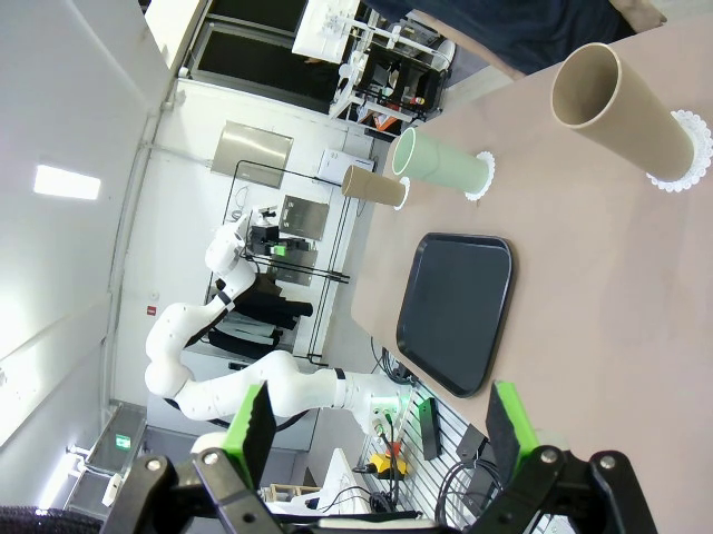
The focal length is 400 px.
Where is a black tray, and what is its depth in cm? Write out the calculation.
Pixel: (457, 297)
Endpoints: (437, 379), (472, 235)
Size in pixels = sqrt((472 - 437)^2 + (379 - 235)^2) = 148 px
True size: about 26.5 cm
Depth = focal length * true size / size in pixels = 400 * 26.5 / 148 = 71.6 cm
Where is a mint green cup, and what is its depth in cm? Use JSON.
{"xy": [421, 158], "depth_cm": 64.1}
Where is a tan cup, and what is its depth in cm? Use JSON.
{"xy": [632, 125], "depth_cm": 25.9}
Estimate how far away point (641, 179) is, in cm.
36.5
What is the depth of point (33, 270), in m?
2.220
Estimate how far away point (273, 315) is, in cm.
435.9
